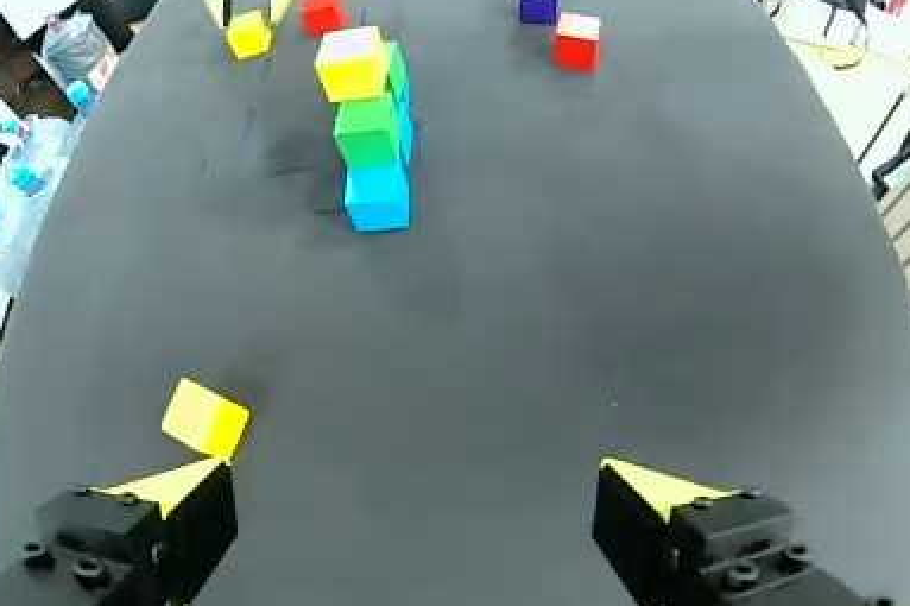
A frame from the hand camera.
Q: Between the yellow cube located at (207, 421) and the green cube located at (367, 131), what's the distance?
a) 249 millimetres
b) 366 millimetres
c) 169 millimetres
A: c
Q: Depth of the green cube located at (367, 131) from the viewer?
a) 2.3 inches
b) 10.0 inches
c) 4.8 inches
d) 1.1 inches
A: b
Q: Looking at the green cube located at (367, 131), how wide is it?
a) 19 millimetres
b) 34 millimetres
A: b
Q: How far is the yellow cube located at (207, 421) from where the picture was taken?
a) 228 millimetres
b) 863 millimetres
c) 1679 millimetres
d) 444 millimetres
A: a
